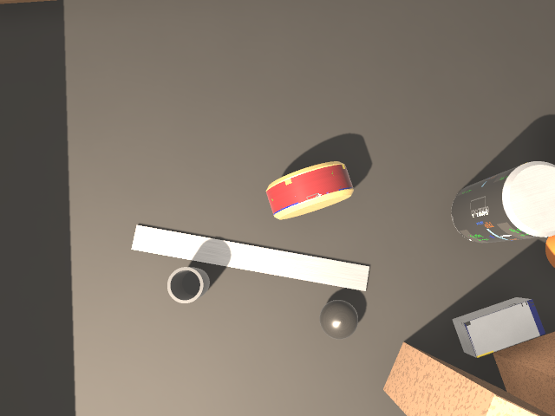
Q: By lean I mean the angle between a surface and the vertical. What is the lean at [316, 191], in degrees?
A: 89
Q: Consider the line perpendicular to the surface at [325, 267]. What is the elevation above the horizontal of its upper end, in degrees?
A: 90
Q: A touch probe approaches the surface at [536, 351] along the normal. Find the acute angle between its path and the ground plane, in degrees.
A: 0
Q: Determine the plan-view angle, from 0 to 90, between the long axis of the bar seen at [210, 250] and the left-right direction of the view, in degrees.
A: 10
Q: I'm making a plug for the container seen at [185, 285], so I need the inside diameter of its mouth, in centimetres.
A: 2.8
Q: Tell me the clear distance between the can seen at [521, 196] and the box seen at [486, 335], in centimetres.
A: 6.5
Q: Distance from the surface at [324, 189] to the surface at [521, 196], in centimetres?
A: 16.8
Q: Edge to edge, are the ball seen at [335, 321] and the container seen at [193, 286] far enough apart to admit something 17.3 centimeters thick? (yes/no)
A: no
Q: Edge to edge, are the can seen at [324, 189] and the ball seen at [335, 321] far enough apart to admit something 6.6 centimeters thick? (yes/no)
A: yes
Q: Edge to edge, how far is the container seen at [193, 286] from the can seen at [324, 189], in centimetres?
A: 9.1
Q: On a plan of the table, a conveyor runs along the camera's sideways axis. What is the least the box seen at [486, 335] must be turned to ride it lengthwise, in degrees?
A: 18
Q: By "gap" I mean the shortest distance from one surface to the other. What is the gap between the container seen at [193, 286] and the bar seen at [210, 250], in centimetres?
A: 0.7
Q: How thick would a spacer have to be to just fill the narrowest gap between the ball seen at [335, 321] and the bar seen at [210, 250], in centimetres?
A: 1.7
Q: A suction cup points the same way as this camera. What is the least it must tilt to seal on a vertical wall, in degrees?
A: 83
